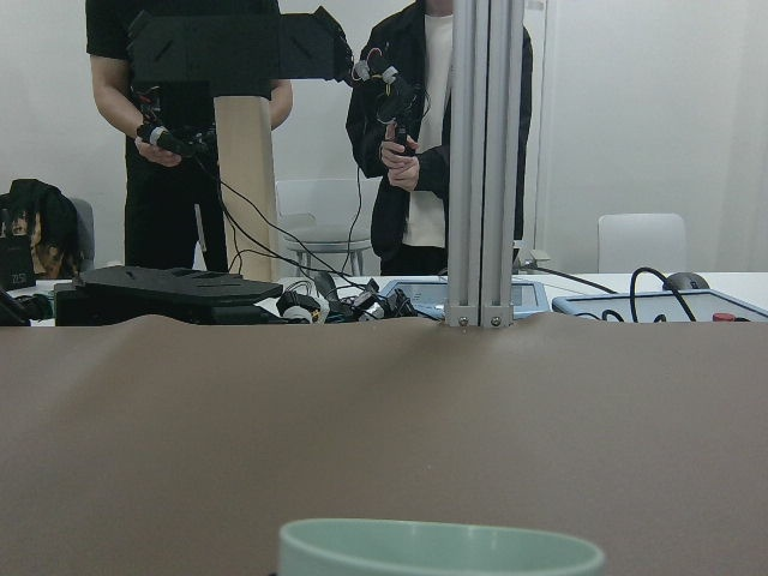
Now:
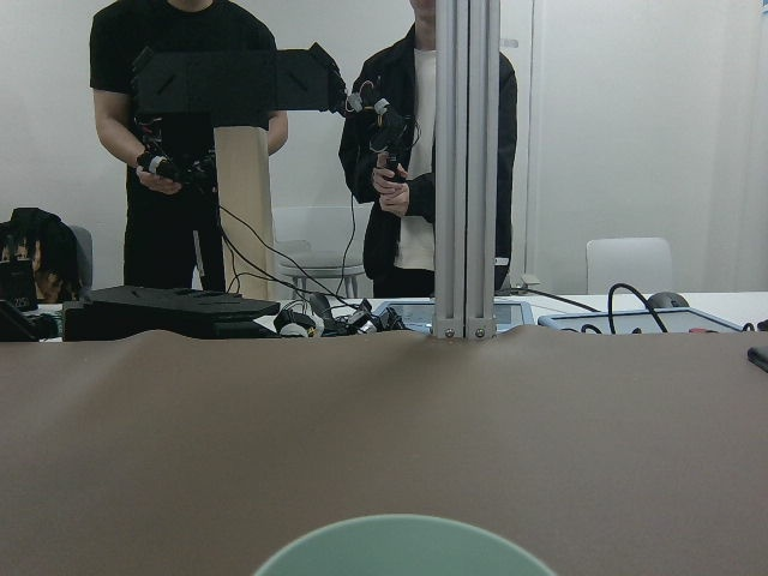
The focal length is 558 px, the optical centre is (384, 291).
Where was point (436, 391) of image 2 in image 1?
[451, 389]
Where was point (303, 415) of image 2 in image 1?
[307, 416]
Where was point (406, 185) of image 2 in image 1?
[415, 158]
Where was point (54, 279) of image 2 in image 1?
[55, 252]
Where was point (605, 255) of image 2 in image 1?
[617, 231]
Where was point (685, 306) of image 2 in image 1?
[705, 288]
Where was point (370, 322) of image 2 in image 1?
[377, 303]
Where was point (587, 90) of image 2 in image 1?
[602, 59]
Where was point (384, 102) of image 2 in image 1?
[393, 70]
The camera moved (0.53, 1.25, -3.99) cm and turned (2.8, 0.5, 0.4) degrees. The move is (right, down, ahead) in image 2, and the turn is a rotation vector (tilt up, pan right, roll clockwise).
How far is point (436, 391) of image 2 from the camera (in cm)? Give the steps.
Same point in image 1: (451, 389)
Lens distortion: small
Corrected for the turn = (451, 389) rotated by (-2.8, -0.5, -0.4) degrees = (447, 417)
Disparity in y = 417 - 391 = 26 px
Pixels from centre = 417 - 291 = 126 px
Depth = (focal length * move down - pixels from centre * move ahead) / disparity = (558 * 1.25 - 126 * (-3.99)) / 26 = (697.5 - (-502.74)) / 26 = 1200.24 / 26 = 46.2 cm
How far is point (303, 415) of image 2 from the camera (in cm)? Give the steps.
Same point in image 1: (307, 416)
Lens distortion: small
Corrected for the turn = (307, 416) rotated by (-2.8, -0.5, -0.4) degrees = (302, 446)
Disparity in y = 446 - 415 = 31 px
Pixels from centre = 446 - 291 = 155 px
Depth = (focal length * move down - pixels from centre * move ahead) / disparity = (558 * 1.25 - 155 * (-3.99)) / 31 = (697.5 - (-618.45)) / 31 = 1315.95 / 31 = 42.5 cm
